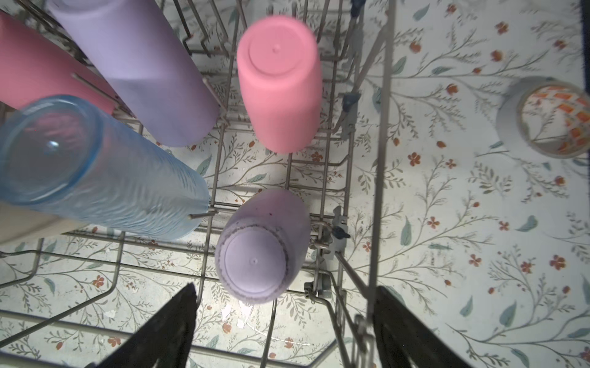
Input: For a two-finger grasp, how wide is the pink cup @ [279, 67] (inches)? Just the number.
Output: 2.4
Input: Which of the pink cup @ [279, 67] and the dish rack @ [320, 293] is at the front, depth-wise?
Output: pink cup
